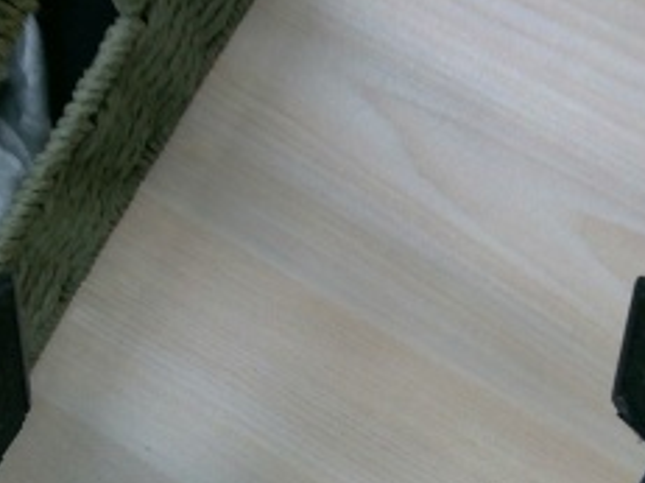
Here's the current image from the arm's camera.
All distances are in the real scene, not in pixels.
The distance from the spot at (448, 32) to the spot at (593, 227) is 8.3 cm.
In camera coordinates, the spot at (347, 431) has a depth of 20.7 cm.
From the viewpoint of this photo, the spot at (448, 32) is 21.6 cm away.
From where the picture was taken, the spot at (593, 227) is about 21.2 cm away.
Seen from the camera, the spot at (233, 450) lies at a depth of 20.7 cm.
